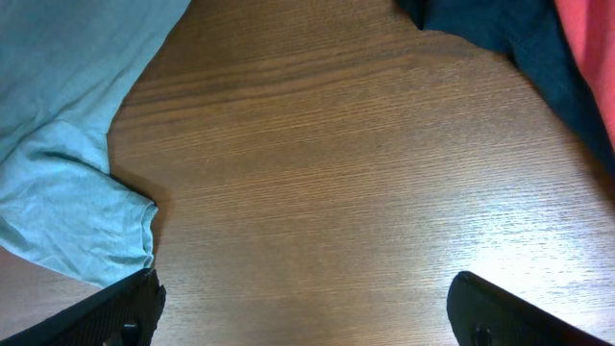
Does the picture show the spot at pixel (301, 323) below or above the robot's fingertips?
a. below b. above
a.
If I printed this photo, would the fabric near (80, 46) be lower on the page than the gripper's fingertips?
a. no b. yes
a.
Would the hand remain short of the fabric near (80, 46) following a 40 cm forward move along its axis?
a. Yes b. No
b.
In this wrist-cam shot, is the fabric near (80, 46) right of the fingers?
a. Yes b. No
b.
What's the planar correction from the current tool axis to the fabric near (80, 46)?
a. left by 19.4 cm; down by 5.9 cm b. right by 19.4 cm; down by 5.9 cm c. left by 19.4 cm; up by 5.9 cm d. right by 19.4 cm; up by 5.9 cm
c.
